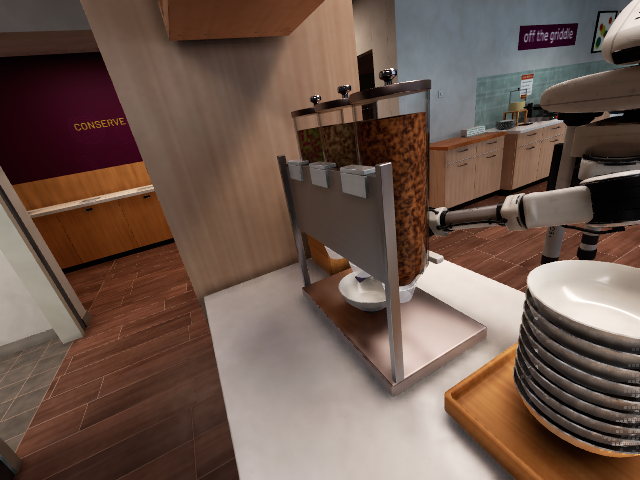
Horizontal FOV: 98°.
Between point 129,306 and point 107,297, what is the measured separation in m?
0.501

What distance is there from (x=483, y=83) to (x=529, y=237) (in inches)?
97.49

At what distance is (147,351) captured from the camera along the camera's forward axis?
7.097 ft

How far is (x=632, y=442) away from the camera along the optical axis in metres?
0.309

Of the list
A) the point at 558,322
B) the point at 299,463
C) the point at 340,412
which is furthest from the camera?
the point at 340,412

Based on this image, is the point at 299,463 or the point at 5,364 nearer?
the point at 299,463

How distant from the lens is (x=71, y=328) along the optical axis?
242.5 centimetres

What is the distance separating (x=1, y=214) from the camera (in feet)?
6.653

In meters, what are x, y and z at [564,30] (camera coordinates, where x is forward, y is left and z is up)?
(4.408, -3.856, 3.304)

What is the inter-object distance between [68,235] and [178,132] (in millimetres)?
4333

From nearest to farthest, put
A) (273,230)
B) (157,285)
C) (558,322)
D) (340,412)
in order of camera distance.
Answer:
(558,322) → (340,412) → (273,230) → (157,285)

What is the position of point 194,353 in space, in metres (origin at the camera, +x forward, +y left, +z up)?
(2.059, 0.924, -0.836)

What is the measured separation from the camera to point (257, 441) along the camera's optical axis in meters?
0.479

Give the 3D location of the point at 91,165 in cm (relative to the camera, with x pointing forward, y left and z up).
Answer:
(423.1, 345.9, 112.8)

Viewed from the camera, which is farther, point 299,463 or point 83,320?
point 83,320

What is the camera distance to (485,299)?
2.354 feet

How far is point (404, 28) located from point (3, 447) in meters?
4.671

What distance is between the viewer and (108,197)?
3.999 m

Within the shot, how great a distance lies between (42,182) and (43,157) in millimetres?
358

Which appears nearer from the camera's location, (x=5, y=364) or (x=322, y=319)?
(x=322, y=319)

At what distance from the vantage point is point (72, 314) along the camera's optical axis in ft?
7.986

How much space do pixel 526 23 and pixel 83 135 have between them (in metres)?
6.622

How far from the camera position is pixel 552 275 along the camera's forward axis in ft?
1.284
